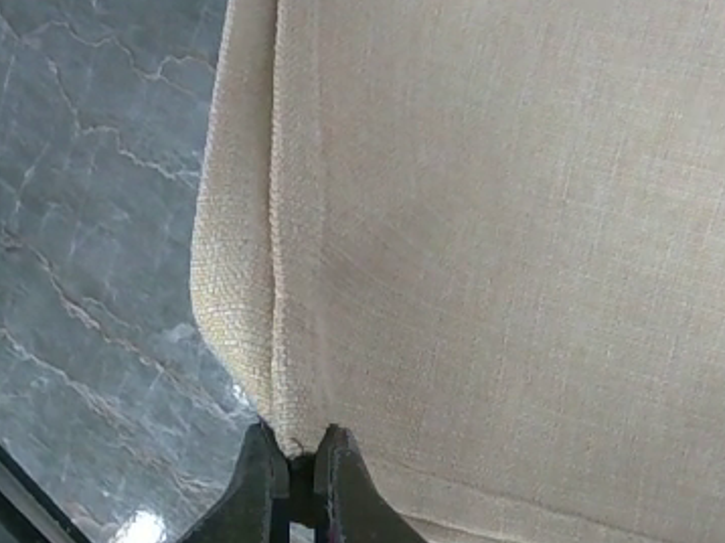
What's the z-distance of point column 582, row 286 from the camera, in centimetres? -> Roughly 20.6 centimetres
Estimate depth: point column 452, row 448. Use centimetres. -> Roughly 21.5 centimetres
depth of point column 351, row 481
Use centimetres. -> Roughly 11.1 centimetres
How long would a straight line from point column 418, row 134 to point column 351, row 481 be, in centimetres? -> Roughly 12.2 centimetres
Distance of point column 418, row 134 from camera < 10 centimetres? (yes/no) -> No
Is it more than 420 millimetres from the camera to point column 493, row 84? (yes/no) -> No
